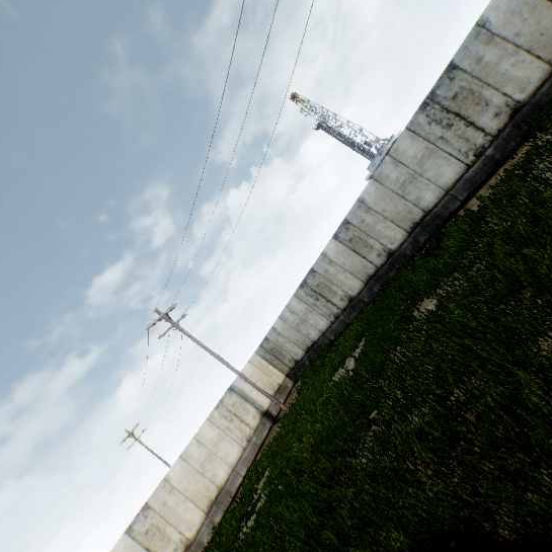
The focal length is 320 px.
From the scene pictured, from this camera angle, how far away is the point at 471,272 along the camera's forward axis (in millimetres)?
7823

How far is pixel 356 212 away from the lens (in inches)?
599

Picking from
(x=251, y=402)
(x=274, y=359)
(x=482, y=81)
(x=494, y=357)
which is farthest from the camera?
(x=274, y=359)

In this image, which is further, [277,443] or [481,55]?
[277,443]

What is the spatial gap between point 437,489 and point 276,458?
10732 mm

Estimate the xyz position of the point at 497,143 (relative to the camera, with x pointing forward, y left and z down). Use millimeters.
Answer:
(11287, -8142, -4875)

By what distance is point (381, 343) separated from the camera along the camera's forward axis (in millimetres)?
10973

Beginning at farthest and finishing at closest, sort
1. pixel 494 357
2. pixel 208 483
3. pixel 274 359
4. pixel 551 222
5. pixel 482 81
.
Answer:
pixel 274 359 > pixel 208 483 > pixel 482 81 > pixel 551 222 > pixel 494 357

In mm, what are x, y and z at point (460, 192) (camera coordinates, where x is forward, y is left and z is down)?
(12701, -7515, -3400)

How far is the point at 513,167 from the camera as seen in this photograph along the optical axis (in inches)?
394

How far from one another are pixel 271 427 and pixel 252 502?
309 inches

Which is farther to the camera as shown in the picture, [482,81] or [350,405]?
[482,81]

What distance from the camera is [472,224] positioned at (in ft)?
31.9

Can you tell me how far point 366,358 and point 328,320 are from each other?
8.87 meters

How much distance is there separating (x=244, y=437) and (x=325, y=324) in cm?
849

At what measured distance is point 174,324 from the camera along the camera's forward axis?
63.8 feet

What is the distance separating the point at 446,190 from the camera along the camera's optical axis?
12.9 meters

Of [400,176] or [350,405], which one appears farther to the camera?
[400,176]

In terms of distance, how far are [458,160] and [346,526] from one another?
12.4 meters

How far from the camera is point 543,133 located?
32.3ft

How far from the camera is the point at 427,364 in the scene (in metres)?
7.13

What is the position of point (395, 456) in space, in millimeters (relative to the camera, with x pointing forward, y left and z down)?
(6441, -2346, 3477)

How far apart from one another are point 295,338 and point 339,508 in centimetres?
1510
